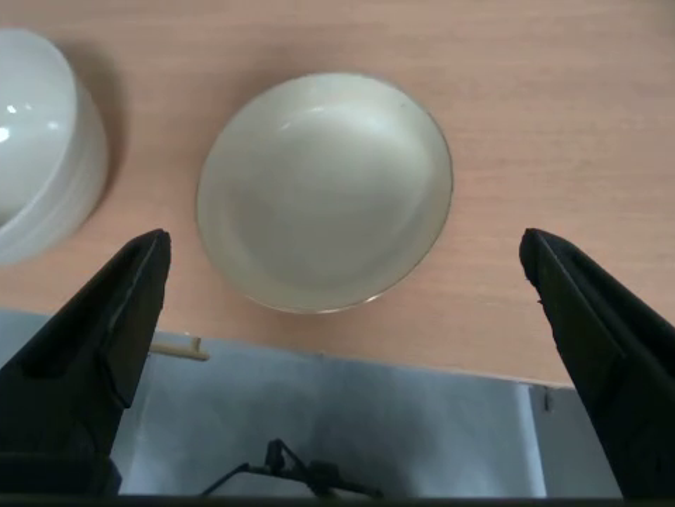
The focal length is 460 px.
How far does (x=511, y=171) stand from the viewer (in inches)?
9.53

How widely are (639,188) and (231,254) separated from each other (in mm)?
209

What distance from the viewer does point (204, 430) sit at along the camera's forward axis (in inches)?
40.09

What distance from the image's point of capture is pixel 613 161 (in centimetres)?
23.6

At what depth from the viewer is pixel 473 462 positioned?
35.96 inches

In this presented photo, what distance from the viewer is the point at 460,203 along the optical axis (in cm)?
24.2

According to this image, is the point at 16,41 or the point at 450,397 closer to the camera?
the point at 16,41

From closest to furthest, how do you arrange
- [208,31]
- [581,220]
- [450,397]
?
1. [581,220]
2. [208,31]
3. [450,397]

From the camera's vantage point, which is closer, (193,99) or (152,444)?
(193,99)

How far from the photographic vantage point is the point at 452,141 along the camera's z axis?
253 mm

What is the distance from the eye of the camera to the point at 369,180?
0.823ft

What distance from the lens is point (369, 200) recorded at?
0.808 ft

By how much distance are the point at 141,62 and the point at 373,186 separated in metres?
0.201

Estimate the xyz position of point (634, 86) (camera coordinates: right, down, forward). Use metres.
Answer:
(0.155, -0.087, 0.246)

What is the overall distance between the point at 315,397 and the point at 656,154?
2.861 ft

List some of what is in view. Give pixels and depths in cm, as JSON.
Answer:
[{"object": "shallow bowl", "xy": [324, 190], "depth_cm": 25.3}]

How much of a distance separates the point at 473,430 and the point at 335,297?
82.4 cm

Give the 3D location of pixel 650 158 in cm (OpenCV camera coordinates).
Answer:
(15.5, -4.7, 23.4)
